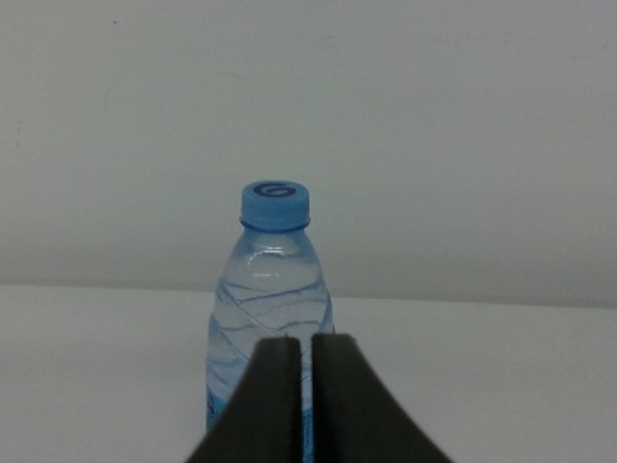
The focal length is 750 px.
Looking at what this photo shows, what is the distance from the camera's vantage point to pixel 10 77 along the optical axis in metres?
0.59

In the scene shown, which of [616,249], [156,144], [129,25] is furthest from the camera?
[616,249]

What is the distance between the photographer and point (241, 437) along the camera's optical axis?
86 millimetres

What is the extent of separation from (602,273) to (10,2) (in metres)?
0.53

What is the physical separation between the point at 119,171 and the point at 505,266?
0.34 m

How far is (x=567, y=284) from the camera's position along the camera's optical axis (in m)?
0.66

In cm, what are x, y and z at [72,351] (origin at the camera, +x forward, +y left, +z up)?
(51.2, 16.1, -8.2)

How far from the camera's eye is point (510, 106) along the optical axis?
0.60 metres

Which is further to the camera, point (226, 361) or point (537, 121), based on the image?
point (537, 121)

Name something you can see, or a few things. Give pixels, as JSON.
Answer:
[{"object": "far-off water bottle", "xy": [270, 293]}]

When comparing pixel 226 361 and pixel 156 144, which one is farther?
pixel 156 144

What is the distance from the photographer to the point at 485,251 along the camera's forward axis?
0.65 meters

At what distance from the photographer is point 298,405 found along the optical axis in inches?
3.88

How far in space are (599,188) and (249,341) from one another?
39.4 cm

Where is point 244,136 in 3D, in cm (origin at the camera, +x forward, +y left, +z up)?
(60.5, 5.1, 7.7)

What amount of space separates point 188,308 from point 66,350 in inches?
4.05

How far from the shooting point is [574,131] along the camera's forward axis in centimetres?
60.7

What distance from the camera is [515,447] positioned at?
0.44 m
